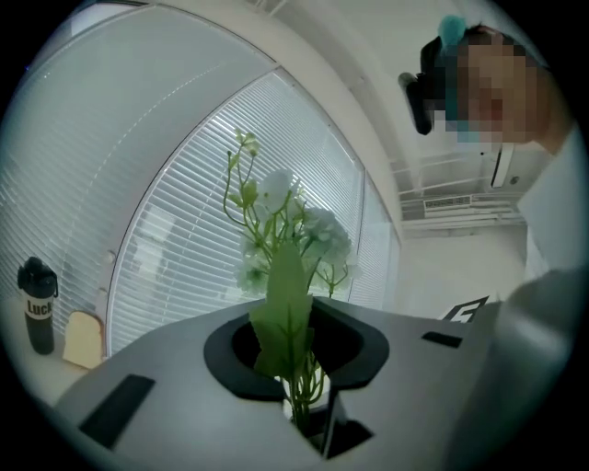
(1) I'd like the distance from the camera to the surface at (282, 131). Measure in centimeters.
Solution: 60.2
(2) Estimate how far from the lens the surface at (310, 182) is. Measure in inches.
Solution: 28.3
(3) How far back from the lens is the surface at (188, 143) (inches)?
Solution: 13.2
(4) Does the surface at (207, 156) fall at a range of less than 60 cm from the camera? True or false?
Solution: True.
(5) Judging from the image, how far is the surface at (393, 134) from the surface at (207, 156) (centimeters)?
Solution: 276.4
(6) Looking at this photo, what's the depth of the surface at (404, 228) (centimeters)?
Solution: 284.0
